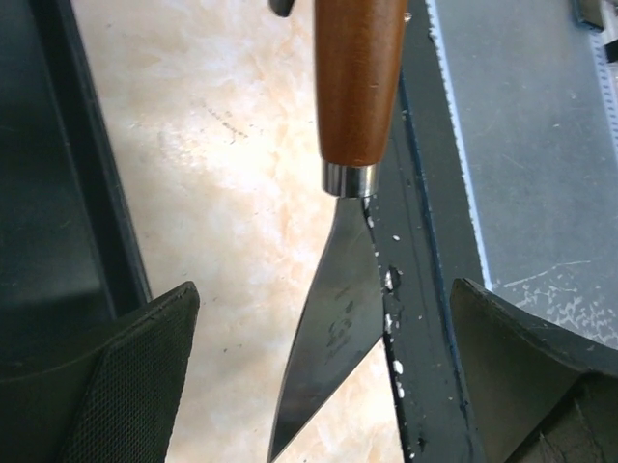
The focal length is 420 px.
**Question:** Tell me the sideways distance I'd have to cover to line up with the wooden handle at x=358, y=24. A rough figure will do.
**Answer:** 8 mm right

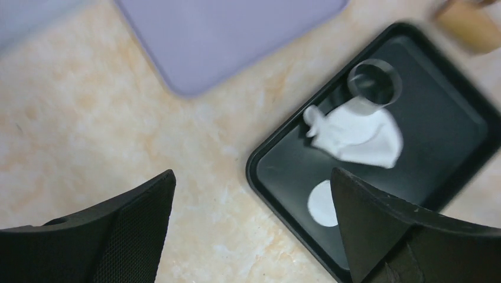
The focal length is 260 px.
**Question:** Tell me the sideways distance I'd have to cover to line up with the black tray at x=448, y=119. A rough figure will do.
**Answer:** 296 mm right

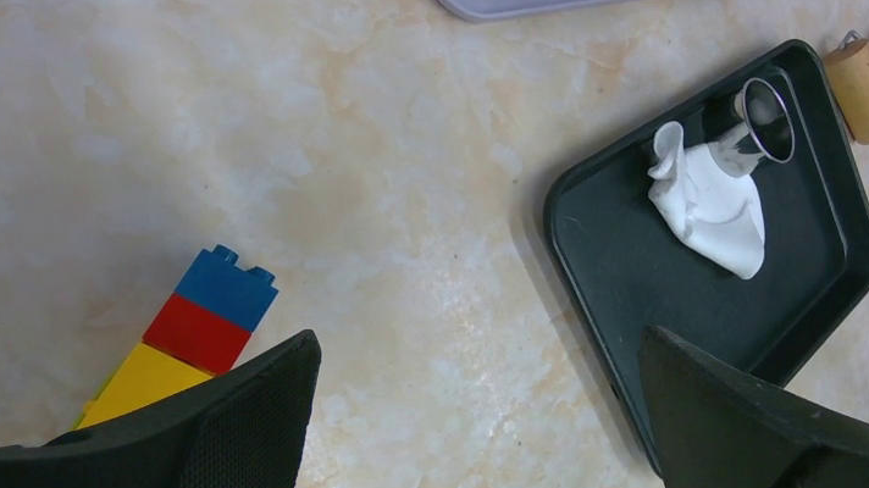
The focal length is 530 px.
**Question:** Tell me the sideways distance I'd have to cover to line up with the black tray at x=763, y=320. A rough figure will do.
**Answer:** 241 mm right

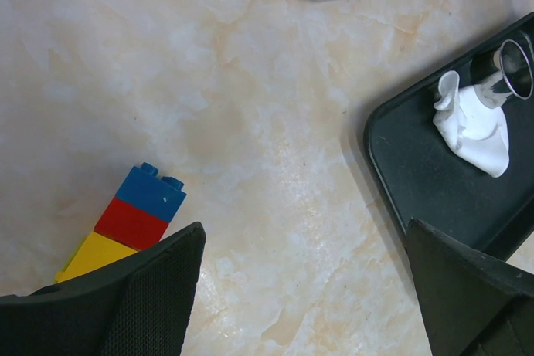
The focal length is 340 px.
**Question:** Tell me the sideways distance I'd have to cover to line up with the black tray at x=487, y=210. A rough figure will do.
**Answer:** 224 mm right

